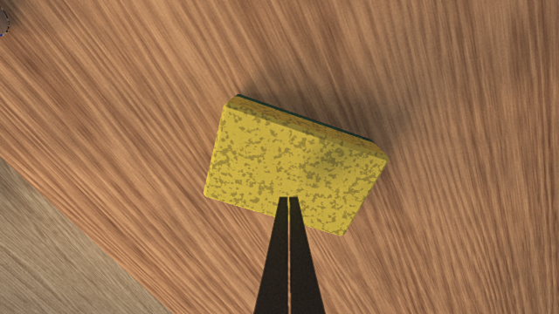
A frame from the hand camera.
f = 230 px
Operator: quick q: the sponge near (291, 164) farther from cam than the spot at (62, 275)? Answer in JSON.
Robot: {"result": false}
Operator: quick q: the spot at (366, 45) farther from cam than the spot at (507, 235)? Answer in JSON.
Robot: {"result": false}
Operator: quick q: the spot at (226, 142) farther from cam than the spot at (502, 298)? Answer in JSON.
Robot: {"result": false}
Operator: What's the distance to the spot at (274, 95) from the camera position? Report lengths in cm. Answer in JSON.
Robot: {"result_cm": 13.0}
Operator: Estimate depth: the spot at (429, 179). Report lengths in cm. Answer in JSON.
Robot: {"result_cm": 14.9}
Operator: From the spot at (507, 235), how far is the sponge near (291, 164)? Report lengths in cm. Answer in JSON.
Robot: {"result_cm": 17.5}
Operator: Roughly how far is the spot at (226, 142) from the spot at (429, 179) in the actual scene? Report lengths in cm. Answer in JSON.
Robot: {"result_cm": 13.1}
